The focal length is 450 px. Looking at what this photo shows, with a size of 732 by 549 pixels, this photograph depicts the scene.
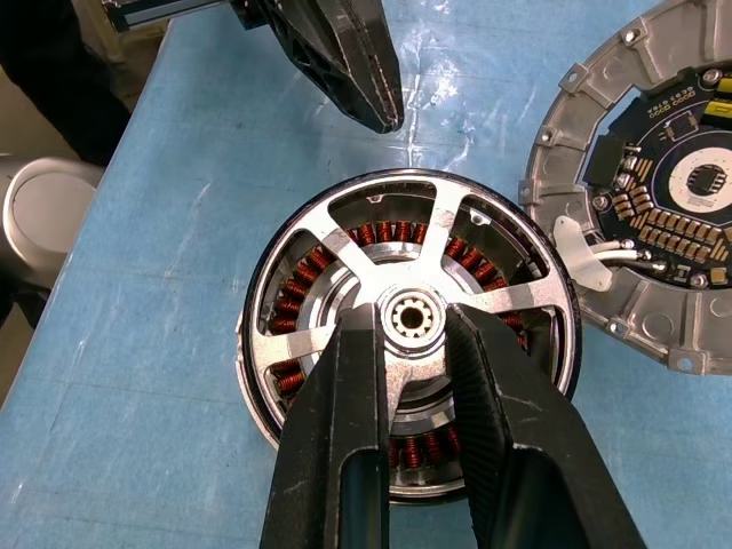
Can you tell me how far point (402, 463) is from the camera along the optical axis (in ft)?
0.35

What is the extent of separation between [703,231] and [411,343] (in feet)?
0.25

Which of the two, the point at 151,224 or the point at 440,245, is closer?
the point at 440,245

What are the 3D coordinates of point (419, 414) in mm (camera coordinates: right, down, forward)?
(14, 34, 110)

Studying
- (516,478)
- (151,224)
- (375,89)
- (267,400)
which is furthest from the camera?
(151,224)

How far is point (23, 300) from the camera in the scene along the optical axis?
317 millimetres

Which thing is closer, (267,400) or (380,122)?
(267,400)

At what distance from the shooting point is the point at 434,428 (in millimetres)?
109

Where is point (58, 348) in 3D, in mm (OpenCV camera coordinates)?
(-108, 26, 160)

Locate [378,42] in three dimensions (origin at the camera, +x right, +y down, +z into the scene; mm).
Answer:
(5, -69, 133)

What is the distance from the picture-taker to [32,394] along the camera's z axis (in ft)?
0.51

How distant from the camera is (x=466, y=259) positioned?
12.0 centimetres

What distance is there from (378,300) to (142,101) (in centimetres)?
17.4

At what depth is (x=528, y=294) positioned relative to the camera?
0.11 metres

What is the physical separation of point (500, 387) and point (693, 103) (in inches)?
3.77

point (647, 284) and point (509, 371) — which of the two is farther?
point (647, 284)

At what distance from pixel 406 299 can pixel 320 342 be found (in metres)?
0.02

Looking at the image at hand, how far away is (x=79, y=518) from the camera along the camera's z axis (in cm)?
13.8

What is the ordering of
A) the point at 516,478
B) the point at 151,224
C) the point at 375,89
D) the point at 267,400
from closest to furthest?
the point at 516,478
the point at 267,400
the point at 375,89
the point at 151,224

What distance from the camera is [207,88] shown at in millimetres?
212

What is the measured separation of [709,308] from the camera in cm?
10.6

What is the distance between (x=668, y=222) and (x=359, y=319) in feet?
0.28

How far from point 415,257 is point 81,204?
0.29 meters
